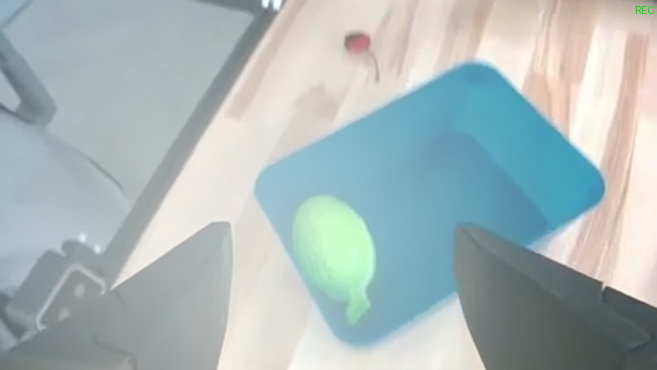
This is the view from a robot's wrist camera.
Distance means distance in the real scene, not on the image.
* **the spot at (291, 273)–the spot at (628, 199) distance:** 242 millimeters
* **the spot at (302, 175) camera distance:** 337 millimeters
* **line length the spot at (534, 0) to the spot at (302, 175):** 288 millimeters
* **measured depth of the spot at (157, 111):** 1462 millimeters
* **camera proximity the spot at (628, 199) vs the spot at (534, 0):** The spot at (628, 199)
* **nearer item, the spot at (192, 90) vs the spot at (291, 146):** The spot at (291, 146)
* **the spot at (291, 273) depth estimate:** 360 millimeters
